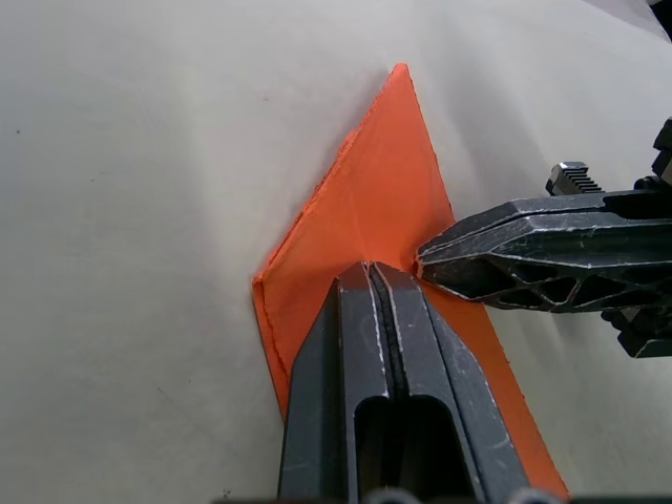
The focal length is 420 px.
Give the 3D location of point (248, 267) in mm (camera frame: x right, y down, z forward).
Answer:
(-20, 4, 92)

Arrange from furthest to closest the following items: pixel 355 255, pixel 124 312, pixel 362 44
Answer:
pixel 362 44 → pixel 355 255 → pixel 124 312

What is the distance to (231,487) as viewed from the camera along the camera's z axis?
0.248 feet

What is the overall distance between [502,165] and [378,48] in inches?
2.69

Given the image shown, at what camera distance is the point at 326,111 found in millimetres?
124

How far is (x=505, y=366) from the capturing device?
12.2 centimetres

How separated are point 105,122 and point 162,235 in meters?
0.029

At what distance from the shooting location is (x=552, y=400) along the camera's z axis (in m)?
0.131

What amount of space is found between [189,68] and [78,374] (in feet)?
0.251

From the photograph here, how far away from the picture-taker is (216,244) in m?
0.091

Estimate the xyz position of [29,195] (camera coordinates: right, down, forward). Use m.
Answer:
(-0.058, -0.010, 0.077)

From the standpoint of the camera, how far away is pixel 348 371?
6.3cm

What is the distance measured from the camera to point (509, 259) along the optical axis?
0.109 metres

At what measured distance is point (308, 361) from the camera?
68 millimetres

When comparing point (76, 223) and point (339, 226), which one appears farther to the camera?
point (339, 226)

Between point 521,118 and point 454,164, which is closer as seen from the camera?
point 454,164

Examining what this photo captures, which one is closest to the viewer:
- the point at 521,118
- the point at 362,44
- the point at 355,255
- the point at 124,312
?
the point at 124,312

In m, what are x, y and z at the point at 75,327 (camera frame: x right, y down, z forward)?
(-0.047, 0.014, 0.073)

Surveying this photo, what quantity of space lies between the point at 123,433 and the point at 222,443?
1.7cm

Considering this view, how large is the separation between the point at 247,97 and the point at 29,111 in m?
0.049

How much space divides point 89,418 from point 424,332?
0.058 m

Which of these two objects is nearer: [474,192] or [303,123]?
[303,123]

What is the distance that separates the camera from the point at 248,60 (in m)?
0.117
